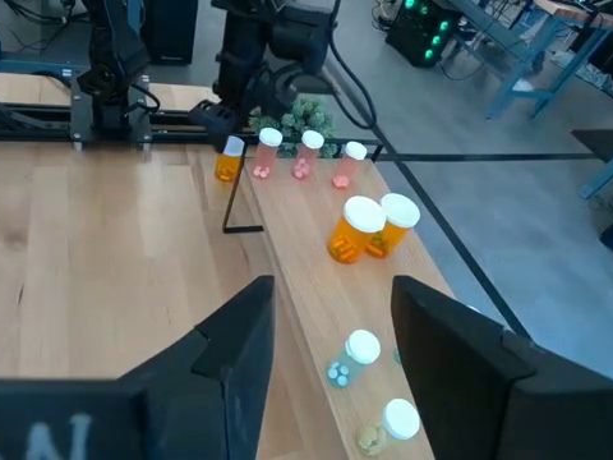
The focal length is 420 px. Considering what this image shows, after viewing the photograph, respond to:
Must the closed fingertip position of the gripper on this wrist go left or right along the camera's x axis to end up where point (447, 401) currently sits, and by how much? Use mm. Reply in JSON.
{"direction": "right", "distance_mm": 20}

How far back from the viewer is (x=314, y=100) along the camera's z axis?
0.71 m

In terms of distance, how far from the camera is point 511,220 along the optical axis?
2.41m

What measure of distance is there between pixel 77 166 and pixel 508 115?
3.64 metres

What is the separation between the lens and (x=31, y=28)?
2.11 m

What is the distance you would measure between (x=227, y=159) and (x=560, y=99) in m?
4.54

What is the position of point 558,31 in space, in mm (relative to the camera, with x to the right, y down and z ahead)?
(1872, -1478, 3106)

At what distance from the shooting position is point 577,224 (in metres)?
2.62

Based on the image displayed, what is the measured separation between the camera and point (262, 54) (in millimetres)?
532

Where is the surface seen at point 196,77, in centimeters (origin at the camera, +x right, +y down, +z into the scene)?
(-65.4, -90.0, 239.4)

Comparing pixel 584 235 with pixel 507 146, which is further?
pixel 507 146

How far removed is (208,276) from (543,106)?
3.98m

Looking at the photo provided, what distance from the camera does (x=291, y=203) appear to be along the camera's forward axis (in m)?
0.51

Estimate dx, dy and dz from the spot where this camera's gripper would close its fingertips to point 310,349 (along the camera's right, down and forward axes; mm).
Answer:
(-2, 92, 273)

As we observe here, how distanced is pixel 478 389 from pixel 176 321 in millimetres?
495

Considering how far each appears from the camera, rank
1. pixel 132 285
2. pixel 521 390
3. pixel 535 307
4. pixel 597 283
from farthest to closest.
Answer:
pixel 597 283
pixel 535 307
pixel 132 285
pixel 521 390

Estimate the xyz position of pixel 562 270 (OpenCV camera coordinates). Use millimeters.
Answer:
(1357, 213, 2236)

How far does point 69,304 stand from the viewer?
485mm

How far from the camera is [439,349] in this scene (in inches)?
3.14

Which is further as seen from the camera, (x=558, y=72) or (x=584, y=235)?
(x=558, y=72)

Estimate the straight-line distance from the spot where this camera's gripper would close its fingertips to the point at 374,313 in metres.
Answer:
0.33

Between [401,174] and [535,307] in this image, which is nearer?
[535,307]

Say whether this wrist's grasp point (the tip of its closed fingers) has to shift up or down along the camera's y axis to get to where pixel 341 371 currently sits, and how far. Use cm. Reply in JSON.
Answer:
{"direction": "down", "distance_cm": 10.5}

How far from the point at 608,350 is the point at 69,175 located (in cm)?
225.7

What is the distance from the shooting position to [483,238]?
7.248ft

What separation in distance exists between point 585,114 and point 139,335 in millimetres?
4812

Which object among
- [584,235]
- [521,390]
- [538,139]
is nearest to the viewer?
[521,390]
